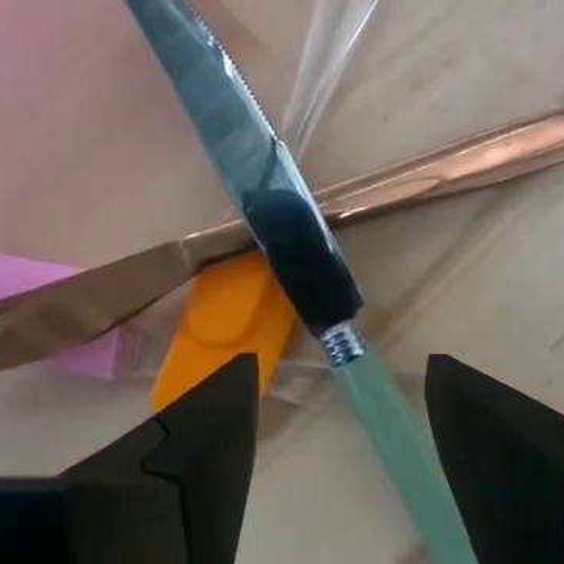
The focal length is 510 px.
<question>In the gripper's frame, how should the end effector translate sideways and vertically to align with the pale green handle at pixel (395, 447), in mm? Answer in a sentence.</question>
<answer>It's 18 mm to the right and 38 mm down in the gripper's frame.</answer>
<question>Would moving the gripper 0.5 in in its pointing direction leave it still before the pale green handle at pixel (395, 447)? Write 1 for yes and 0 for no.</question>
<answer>1</answer>
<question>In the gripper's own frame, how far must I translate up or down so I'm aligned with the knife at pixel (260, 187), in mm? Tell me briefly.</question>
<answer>Go 35 mm up.</answer>
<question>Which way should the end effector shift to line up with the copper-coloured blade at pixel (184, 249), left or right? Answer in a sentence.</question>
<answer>To line up with the copper-coloured blade at pixel (184, 249), the gripper must shift left.</answer>
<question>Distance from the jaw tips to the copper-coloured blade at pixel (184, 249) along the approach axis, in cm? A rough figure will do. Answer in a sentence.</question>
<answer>To be level with the copper-coloured blade at pixel (184, 249), the gripper must still advance 4 cm.</answer>
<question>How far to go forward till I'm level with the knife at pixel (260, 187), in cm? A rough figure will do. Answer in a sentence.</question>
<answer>The approach-axis offset between the TCP and the knife at pixel (260, 187) is 3 cm.</answer>
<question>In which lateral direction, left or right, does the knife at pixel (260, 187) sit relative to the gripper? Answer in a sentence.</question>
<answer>Relative to my fingers, the knife at pixel (260, 187) is on my left.</answer>
